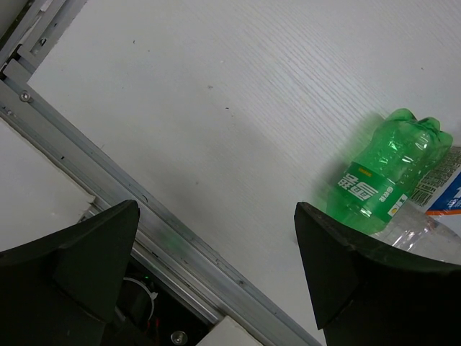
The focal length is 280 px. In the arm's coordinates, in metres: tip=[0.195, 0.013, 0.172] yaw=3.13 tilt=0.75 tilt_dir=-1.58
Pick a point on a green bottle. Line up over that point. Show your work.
Green bottle: pixel (407, 147)
Going straight down, the gripper lands at: (222, 170)
Gap right in the picture ≈ 0.166 m
Gap up in the picture ≈ 0.028 m
Picture right, in the arm's axes = (cos(yaw), sin(yaw)) = (cos(3.13), sin(3.13)) = (-1.000, 0.012)
Picture up, in the arm's axes = (-sin(yaw), cos(yaw)) = (-0.012, -1.000)
Move = gap right × picture right + gap up × picture up = 0.166 × (-1.000, 0.012) + 0.028 × (-0.012, -1.000) = (-0.166, -0.026) m
Goal = tip + move = (0.195, 0.013) + (-0.166, -0.026) = (0.029, -0.013) m
Length of the move = √((-0.166)² + (-0.026)²) = 0.168 m
Already lined up (within 0.02 m)? 0.168 ≥ 0.02, so no
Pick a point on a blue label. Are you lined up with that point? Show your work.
Blue label: pixel (449, 202)
Going straight down, the gripper lands at: (222, 170)
Gap right in the picture ≈ 0.199 m
Gap up in the picture ≈ -0.019 m
Picture right, in the arm's axes = (cos(yaw), sin(yaw)) = (cos(3.13), sin(3.13)) = (-1.000, 0.012)
Picture up, in the arm's axes = (-sin(yaw), cos(yaw)) = (-0.012, -1.000)
Move = gap right × picture right + gap up × picture up = 0.199 × (-1.000, 0.012) + (-0.019) × (-0.012, -1.000) = (-0.199, 0.021) m
Goal = tip + move = (0.195, 0.013) + (-0.199, 0.021) = (-0.004, 0.034) m
Length of the move = √((-0.199)² + 0.021²) = 0.200 m
Lined up (within 0.02 m)? 0.200 ≥ 0.02, so no
